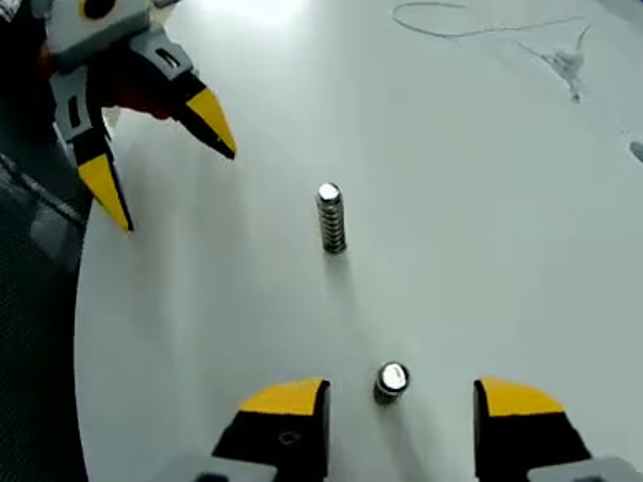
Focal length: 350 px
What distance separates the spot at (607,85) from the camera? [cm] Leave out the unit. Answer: 34.9
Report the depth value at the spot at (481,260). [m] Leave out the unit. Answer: 0.228
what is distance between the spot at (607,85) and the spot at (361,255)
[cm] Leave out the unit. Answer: 46.3
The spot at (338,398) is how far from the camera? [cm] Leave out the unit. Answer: 19.1
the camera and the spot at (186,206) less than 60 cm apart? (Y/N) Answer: Y.
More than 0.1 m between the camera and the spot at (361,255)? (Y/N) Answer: Y.
